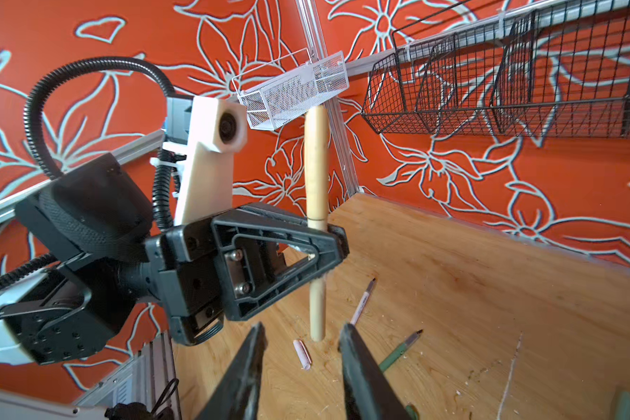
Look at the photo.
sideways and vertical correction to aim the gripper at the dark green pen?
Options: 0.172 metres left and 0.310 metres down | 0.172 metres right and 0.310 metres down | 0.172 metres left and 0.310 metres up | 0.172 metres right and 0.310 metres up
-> 0.172 metres right and 0.310 metres down
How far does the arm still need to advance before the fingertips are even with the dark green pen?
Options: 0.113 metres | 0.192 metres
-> 0.192 metres
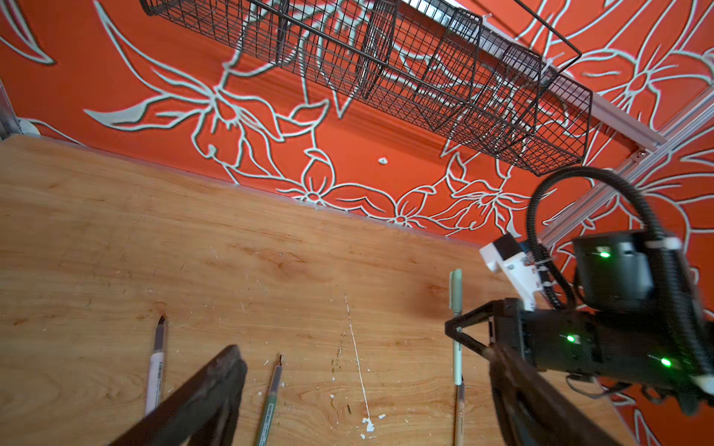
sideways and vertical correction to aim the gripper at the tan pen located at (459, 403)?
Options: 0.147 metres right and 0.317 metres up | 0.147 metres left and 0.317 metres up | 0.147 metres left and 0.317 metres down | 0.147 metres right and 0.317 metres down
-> 0.147 metres right and 0.317 metres down
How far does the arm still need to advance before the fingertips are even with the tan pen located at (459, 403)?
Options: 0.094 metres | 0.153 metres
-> 0.153 metres
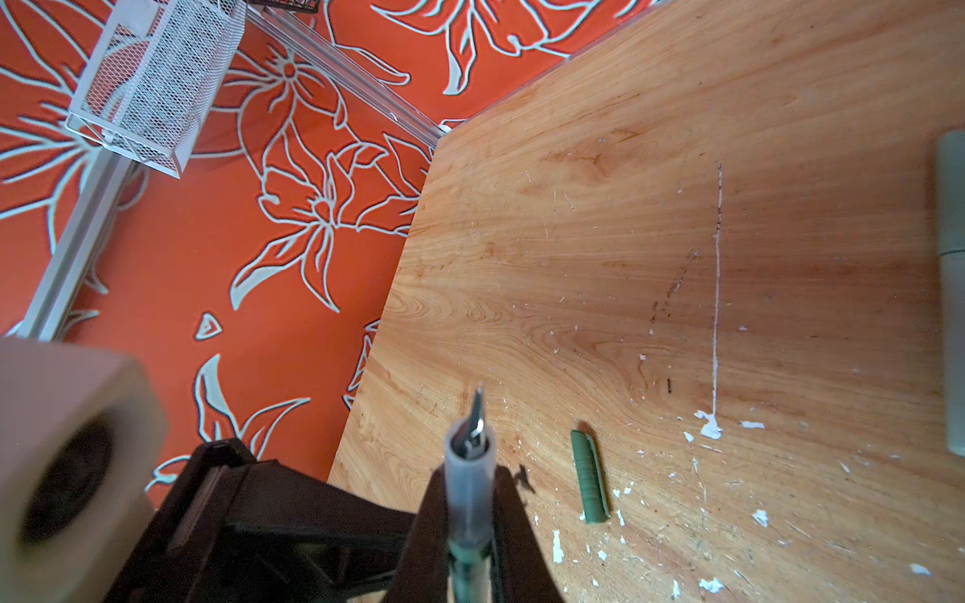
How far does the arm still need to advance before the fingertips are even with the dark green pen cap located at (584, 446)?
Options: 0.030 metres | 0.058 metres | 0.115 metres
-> 0.115 metres
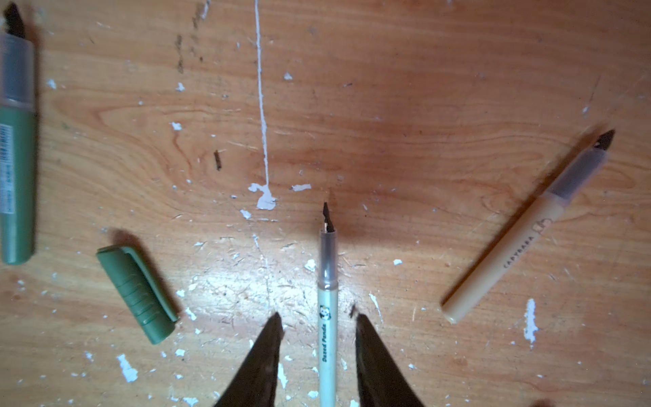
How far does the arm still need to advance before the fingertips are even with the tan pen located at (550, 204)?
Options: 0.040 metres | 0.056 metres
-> 0.040 metres
